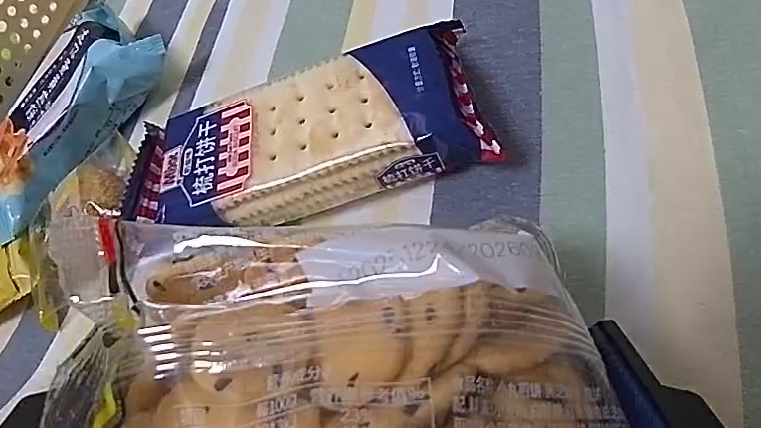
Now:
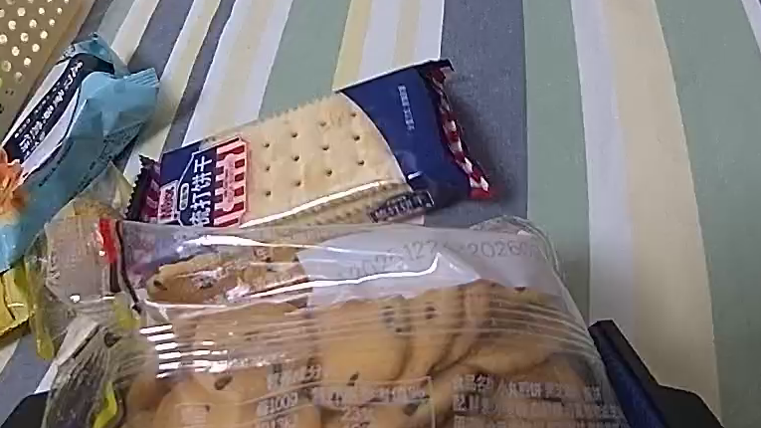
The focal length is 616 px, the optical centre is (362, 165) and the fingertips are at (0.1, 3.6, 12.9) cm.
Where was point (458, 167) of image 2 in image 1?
[469, 130]
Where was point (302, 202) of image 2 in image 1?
[308, 166]
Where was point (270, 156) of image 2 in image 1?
[275, 120]
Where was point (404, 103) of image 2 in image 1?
[413, 64]
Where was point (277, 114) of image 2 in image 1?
[284, 77]
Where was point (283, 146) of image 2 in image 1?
[289, 110]
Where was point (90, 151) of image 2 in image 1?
[95, 119]
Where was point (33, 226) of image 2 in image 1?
[37, 195]
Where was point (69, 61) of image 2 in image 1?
[75, 29]
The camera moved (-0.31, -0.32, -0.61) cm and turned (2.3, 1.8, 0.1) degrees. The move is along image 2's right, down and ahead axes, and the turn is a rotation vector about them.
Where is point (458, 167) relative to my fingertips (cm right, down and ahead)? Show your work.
Match in image 1: (469, 130)
Lens distortion: too large to triangulate
Depth by eye: about 16.6 cm
Right of the camera = (x - centre x) * depth / focal length = (458 - 362) * 16.6 / 616 = 2.6 cm
Down from the camera = (y - centre y) * depth / focal length = (167 - 165) * 16.6 / 616 = 0.1 cm
Offset = (right, down, depth) - fingertips = (2.6, 0.1, 16.6) - (0.1, 3.6, 12.9) = (2.5, -3.5, 3.7) cm
If I closed now, would that point be between the fingertips? no
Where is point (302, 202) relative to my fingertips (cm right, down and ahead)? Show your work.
Match in image 1: (308, 166)
Lens distortion: small
Without the rotation = (308, 166) rotated by (-2.3, -1.8, -0.1) degrees = (288, 191)
Disparity in x = 288 - 302 = -14 px
Pixels from centre = 288 - 362 = -74 px
Depth = (focal length * move right - pixels from centre * move ahead) / disparity = (616 * (-0.31) - (-74) * (-0.61)) / (-14) = (-190.96 - 45.14) / (-14) = -236.1 / (-14) = 16.9 cm
Right of the camera = (x - centre x) * depth / focal length = (302 - 362) * 16.9 / 616 = -1.6 cm
Down from the camera = (y - centre y) * depth / focal length = (202 - 165) * 16.9 / 616 = 1.0 cm
Offset = (right, down, depth) - fingertips = (-1.6, 1.0, 16.9) - (0.1, 3.6, 12.9) = (-1.7, -2.6, 4.0) cm
If I closed now, would that point be between the fingertips? no
